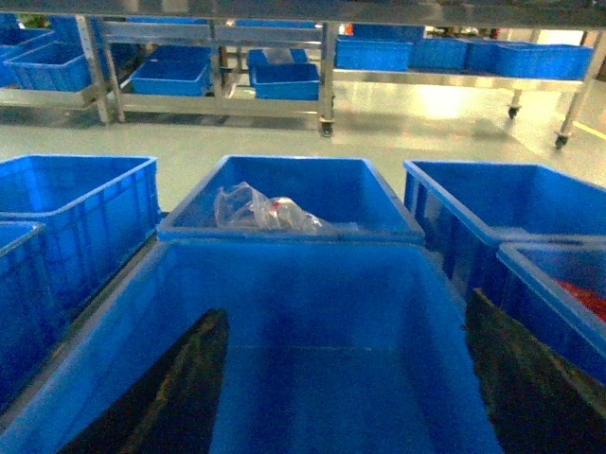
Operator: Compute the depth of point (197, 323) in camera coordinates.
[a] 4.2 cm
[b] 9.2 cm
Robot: b
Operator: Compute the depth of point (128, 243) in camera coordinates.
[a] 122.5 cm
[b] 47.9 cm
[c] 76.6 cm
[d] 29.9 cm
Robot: c
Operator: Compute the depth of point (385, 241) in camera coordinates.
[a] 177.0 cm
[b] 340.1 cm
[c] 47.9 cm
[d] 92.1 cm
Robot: c
